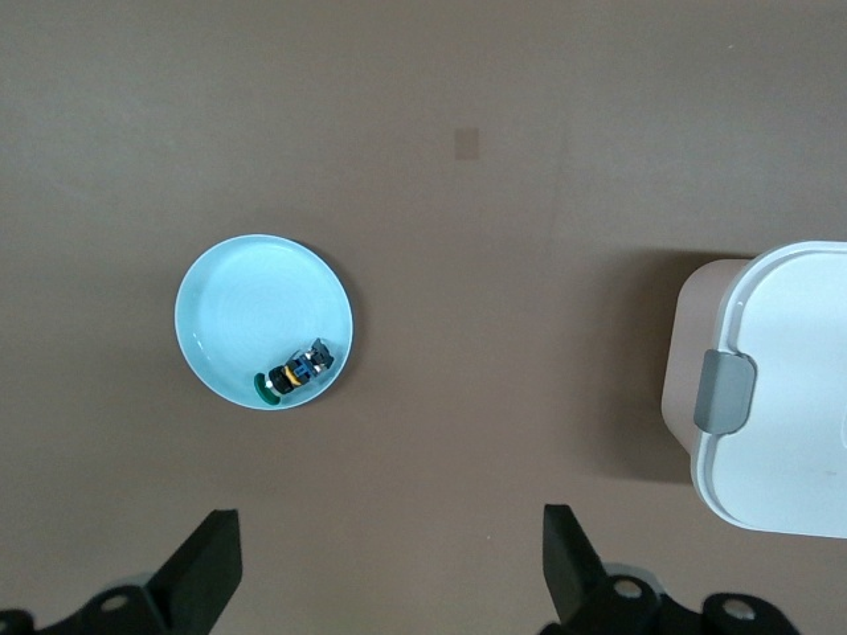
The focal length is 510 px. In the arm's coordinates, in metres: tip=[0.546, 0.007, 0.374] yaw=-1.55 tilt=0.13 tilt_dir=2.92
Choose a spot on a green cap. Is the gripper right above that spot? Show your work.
Green cap: at (294, 372)
Where the gripper would land: (428, 306)
Gap right in the image ≈ -0.133 m
Gap up in the image ≈ -0.056 m
Image right, in the arm's axes = (cos(yaw), sin(yaw)) = (cos(-1.55), sin(-1.55)) = (0.021, -1.000)
Image up, in the arm's axes = (-sin(yaw), cos(yaw)) = (1.000, 0.021)
Move = gap right * image right + gap up * image up = -0.133 * (0.021, -1.000) + (-0.056) * (1.000, 0.021) = (-0.059, 0.132) m
Target = tip + move = (0.546, 0.007) + (-0.059, 0.132) = (0.487, 0.139) m
Length of the move = sqrt((-0.059)^2 + 0.132^2) = 0.145 m
Lined up (within 0.02 m)? 0.145 >= 0.02, so no
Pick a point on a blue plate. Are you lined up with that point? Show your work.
Blue plate: at (245, 311)
Where the gripper would land: (428, 306)
Gap right in the image ≈ -0.193 m
Gap up in the image ≈ -0.002 m
Image right, in the arm's axes = (cos(yaw), sin(yaw)) = (cos(-1.55), sin(-1.55)) = (0.021, -1.000)
Image up, in the arm's axes = (-sin(yaw), cos(yaw)) = (1.000, 0.021)
Move = gap right * image right + gap up * image up = -0.193 * (0.021, -1.000) + (-0.002) * (1.000, 0.021) = (-0.006, 0.193) m
Target = tip + move = (0.546, 0.007) + (-0.006, 0.193) = (0.540, 0.200) m
Length of the move = sqrt((-0.006)^2 + 0.193^2) = 0.193 m
Lined up (within 0.02 m)? 0.193 >= 0.02, so no
